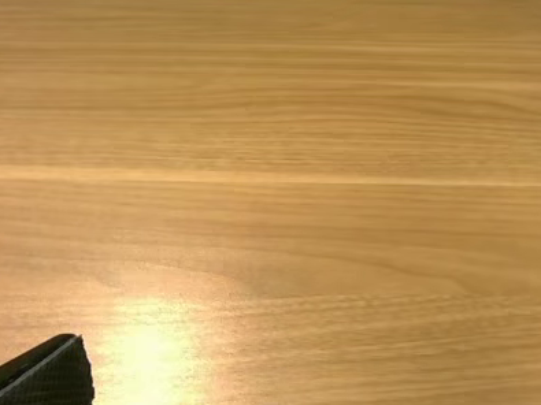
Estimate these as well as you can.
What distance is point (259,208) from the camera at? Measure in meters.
0.297

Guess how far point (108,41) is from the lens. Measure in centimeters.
42.5

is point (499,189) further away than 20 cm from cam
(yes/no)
yes

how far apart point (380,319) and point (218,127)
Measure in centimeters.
16.7

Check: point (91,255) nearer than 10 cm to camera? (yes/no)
no

